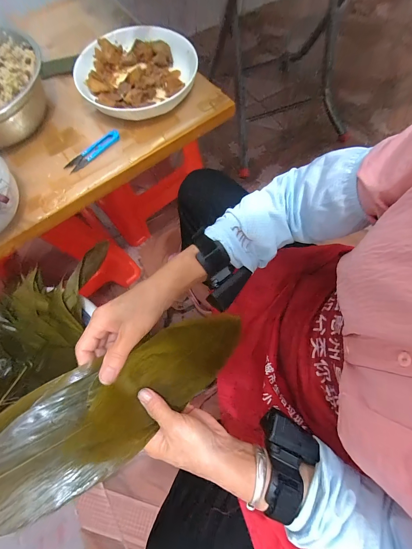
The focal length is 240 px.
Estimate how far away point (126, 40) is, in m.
0.40
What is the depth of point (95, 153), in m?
0.38
